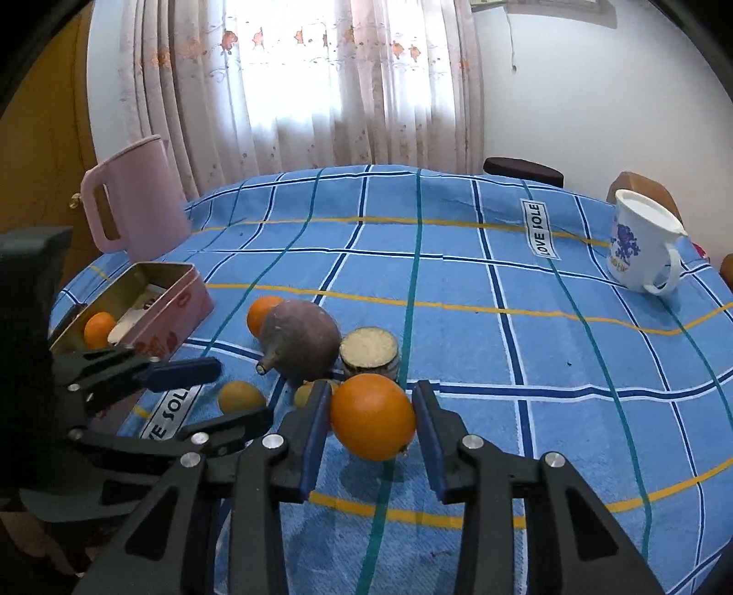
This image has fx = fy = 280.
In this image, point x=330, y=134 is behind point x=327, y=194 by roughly 30.0 inches.
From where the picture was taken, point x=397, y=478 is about 4.8 inches away.
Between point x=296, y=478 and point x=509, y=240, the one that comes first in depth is point x=296, y=478.
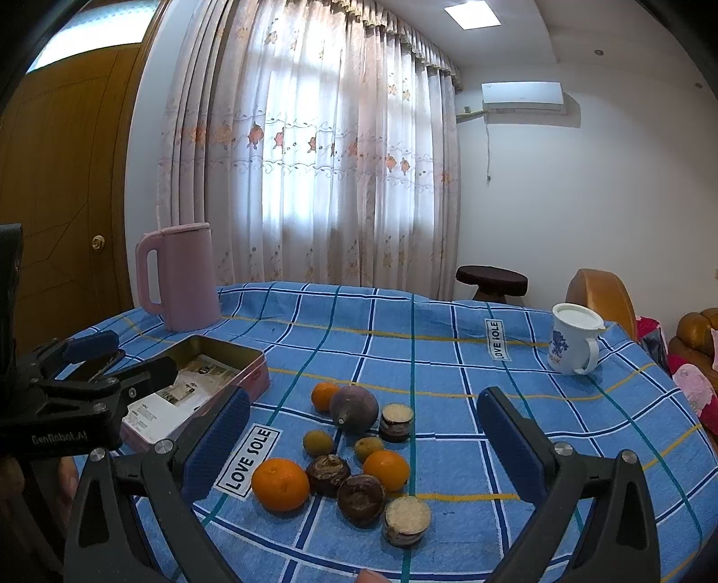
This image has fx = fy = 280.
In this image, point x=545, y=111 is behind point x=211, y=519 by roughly 55.7 inches.
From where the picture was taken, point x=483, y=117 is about 78.5 inches away.
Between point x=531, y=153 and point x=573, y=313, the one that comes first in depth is point x=573, y=313.
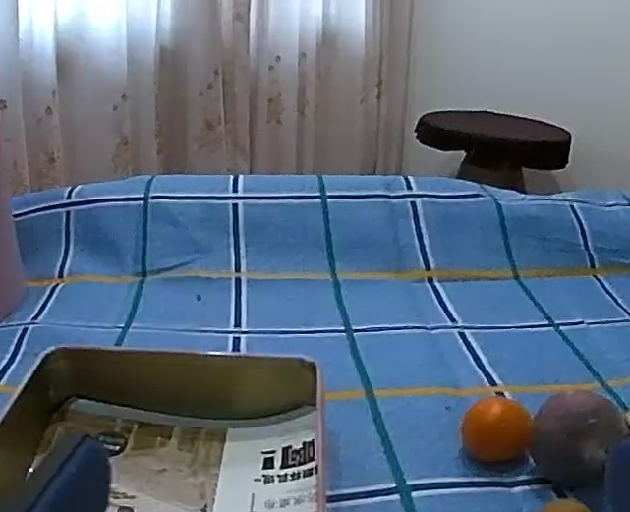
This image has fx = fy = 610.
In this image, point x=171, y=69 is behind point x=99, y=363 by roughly 44.4 inches.
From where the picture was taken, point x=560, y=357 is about 15.0 inches away.
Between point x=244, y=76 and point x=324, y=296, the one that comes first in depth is point x=324, y=296.
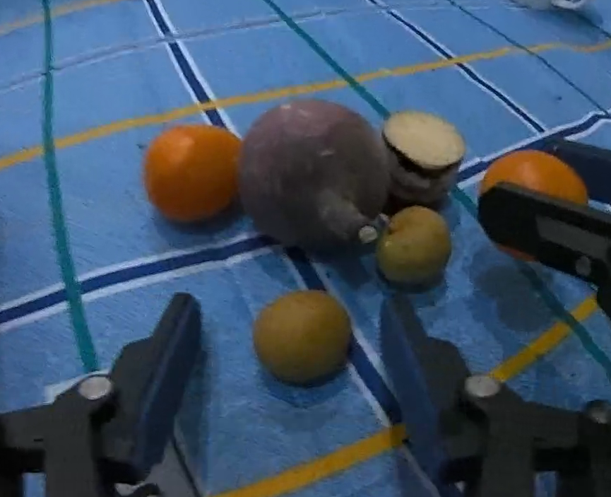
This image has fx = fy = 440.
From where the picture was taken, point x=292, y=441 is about 4.5 inches away.
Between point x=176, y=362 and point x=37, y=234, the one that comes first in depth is point x=176, y=362.
